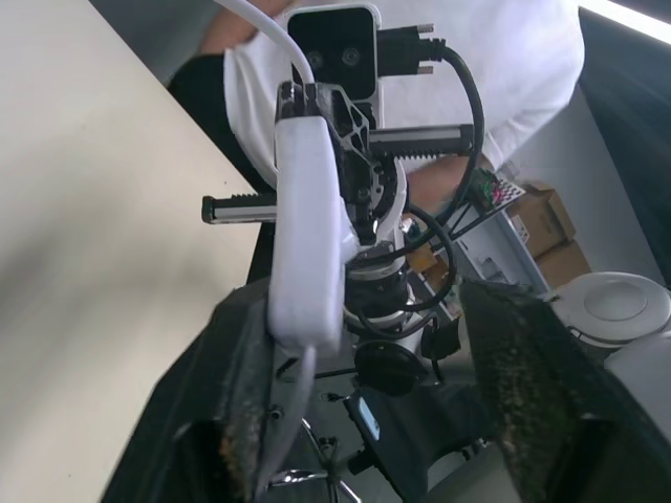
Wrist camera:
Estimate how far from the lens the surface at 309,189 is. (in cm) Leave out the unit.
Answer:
8.7
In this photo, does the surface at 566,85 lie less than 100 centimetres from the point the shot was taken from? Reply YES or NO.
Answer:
YES
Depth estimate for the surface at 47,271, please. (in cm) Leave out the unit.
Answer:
26.4
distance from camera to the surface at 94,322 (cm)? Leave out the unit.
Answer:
27.7
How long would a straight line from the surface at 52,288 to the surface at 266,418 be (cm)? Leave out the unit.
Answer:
25.0
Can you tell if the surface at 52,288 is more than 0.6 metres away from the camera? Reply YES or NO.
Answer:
NO
